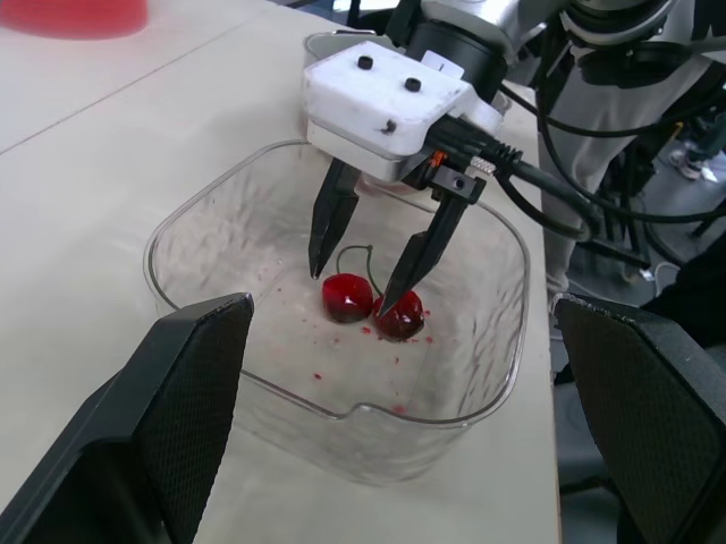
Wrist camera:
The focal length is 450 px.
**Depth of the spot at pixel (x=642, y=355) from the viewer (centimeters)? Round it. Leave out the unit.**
7

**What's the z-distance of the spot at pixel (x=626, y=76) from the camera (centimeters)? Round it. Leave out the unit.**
29

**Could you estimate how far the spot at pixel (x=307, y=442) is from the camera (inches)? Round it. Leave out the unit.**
8

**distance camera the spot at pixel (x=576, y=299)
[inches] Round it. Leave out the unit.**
4

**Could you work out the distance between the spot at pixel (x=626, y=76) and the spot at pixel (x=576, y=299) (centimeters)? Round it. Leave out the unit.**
28

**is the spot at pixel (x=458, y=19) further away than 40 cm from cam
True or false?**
false

